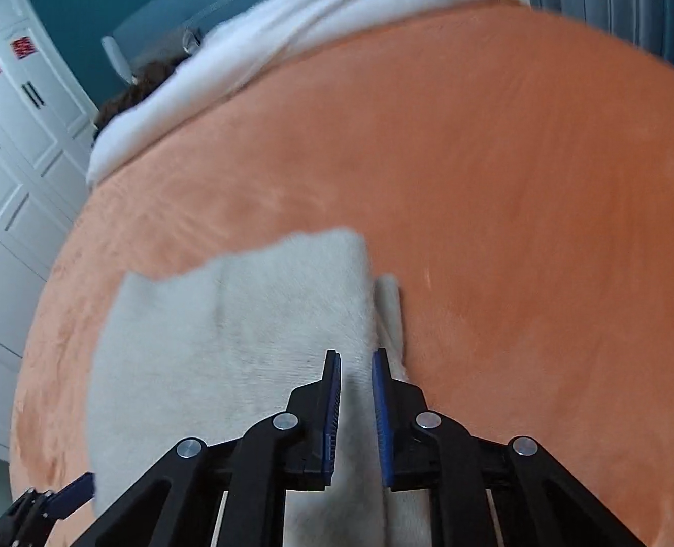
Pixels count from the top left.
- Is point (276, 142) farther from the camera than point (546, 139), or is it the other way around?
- Point (276, 142)
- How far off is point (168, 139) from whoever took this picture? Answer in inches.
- 30.0 inches
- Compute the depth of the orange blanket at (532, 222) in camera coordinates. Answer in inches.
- 7.9 inches
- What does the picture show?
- A robot gripper's black jaws are over a folded, light grey fabric item on a bed with an orange cover, with white cabinet doors in the background.
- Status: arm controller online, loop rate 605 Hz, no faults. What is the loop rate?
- 605 Hz
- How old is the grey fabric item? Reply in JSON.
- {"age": null, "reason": "can't tell from the photo"}
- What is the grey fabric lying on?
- The orange bed cover
